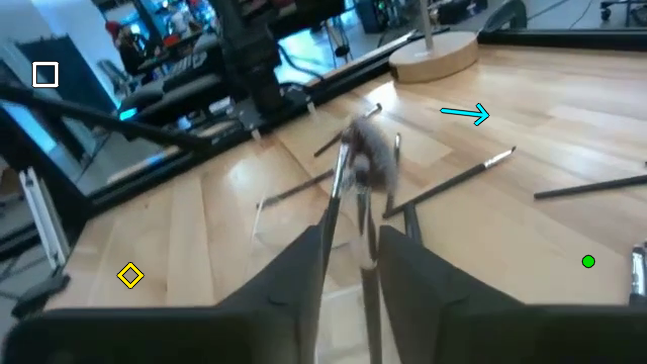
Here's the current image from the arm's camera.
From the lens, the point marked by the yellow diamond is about 35.4 centimetres away.
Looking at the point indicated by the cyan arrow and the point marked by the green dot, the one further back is the point indicated by the cyan arrow.
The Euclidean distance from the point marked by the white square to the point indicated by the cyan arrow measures 533.0 centimetres.
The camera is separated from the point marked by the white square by 406.0 centimetres.
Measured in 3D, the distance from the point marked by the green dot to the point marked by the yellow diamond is 40.4 centimetres.
